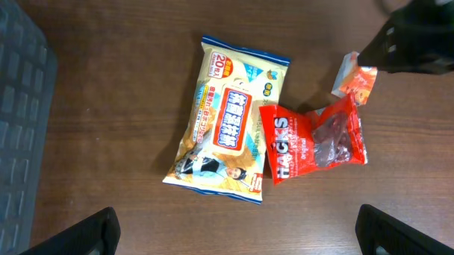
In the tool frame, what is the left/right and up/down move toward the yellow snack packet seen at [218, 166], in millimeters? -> 28 millimeters to the left / 107 millimeters down
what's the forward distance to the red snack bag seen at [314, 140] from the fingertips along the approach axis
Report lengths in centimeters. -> 23.3 centimeters
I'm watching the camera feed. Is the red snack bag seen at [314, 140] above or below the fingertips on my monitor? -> above
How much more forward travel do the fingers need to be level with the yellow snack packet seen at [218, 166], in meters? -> 0.200 meters
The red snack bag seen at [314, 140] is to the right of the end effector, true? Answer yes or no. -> yes
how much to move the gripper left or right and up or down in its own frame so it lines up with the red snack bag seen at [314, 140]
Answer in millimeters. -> 106 millimeters to the right / 85 millimeters down
